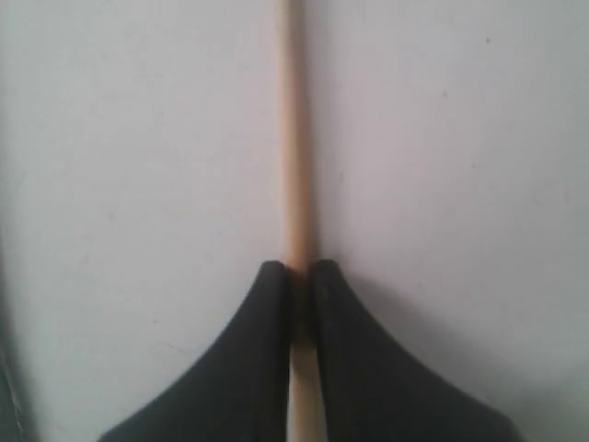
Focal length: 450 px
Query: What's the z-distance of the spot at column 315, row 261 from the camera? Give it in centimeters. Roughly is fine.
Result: 13 cm
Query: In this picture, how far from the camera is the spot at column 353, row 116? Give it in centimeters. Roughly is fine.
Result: 13 cm
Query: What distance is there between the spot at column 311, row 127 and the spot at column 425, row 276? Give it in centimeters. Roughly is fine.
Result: 5 cm
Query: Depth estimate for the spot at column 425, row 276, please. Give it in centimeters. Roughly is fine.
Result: 13 cm
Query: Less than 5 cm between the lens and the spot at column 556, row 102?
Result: no
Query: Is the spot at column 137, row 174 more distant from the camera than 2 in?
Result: yes
